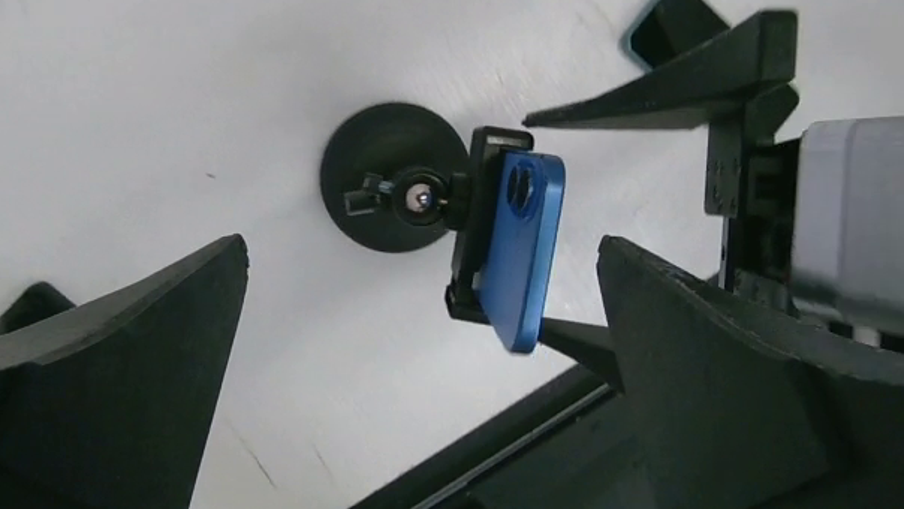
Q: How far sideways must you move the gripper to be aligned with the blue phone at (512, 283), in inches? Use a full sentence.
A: The arm's lateral step to align the jaws with the blue phone at (512, 283) is 1.3 in right.
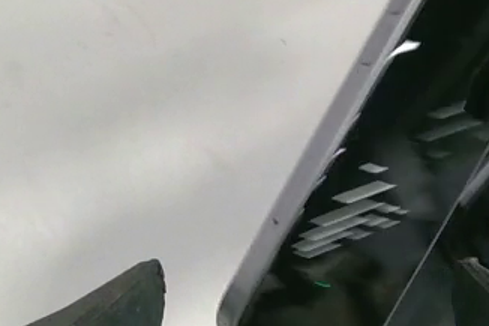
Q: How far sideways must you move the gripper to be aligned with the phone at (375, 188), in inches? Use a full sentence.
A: The arm's lateral step to align the jaws with the phone at (375, 188) is 0.7 in right.
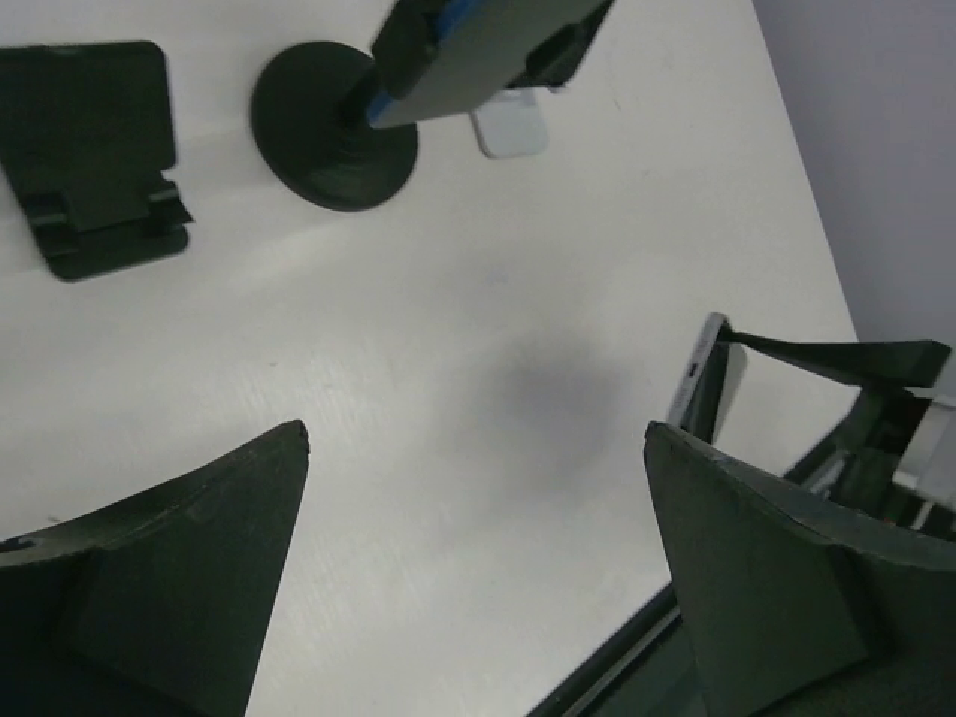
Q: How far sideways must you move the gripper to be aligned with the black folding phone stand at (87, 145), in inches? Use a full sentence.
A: The arm's lateral step to align the jaws with the black folding phone stand at (87, 145) is 6.6 in left.
